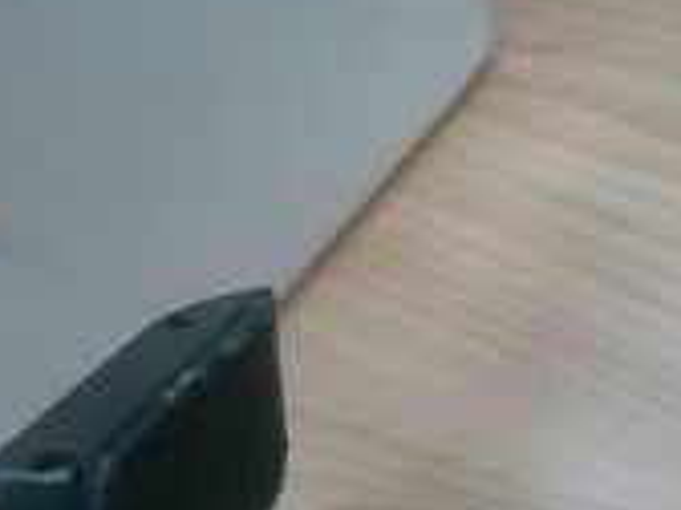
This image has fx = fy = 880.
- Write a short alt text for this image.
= Dark gripper finger above a pale flat object on wood
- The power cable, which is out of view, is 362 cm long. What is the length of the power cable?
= The power cable is 362 cm long.
- What's the camera depth reading for the spot at (638, 228) (millimeters)? Just the number.
= 178
- is the camera less than 260 mm away from the spot at (500, 301)
Write 1 for yes and 0 for no.
= 1
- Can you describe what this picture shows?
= A worn, dark gripper finger pokes in from the lower left, over a blurry pale grey flat object with a rounded corner that rests on a light wood-grain surface.
- From where the camera sits, does the spot near (95, 58) lie nearer than the spot at (638, 10)? Write 1 for yes and 0 for no.
= 1
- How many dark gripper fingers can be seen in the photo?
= Just one
